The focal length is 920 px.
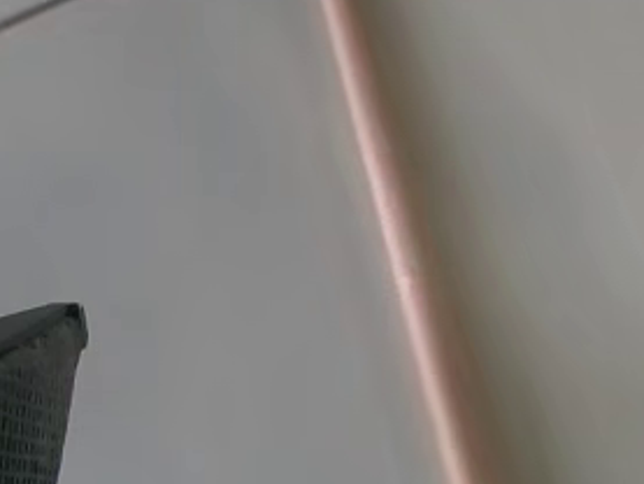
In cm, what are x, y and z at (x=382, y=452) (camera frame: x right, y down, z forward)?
(0.9, 3.3, 14.4)

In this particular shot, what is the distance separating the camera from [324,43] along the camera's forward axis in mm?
153

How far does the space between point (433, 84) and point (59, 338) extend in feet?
0.274

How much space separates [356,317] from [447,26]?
5.1 centimetres

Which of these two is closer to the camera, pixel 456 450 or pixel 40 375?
pixel 40 375

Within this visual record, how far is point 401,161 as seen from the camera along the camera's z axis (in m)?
0.151

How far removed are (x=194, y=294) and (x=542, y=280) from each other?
0.185 ft

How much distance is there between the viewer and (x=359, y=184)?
0.493 ft

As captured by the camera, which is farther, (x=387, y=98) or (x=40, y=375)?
(x=387, y=98)

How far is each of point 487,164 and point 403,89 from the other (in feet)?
0.061

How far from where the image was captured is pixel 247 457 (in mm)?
139

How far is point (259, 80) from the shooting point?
0.496 ft

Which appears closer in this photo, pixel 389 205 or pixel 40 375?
pixel 40 375

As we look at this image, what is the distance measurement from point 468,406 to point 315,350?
0.026m

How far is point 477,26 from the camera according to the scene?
0.157 metres

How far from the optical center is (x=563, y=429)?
14.8 cm

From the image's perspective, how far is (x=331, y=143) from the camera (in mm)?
151

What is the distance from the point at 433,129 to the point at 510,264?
1.00 inches

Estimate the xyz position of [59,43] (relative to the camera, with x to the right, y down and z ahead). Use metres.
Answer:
(-0.042, -0.032, 0.149)

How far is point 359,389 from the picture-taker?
0.476 ft

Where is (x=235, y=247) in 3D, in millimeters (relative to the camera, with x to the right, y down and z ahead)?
(-14, 1, 146)
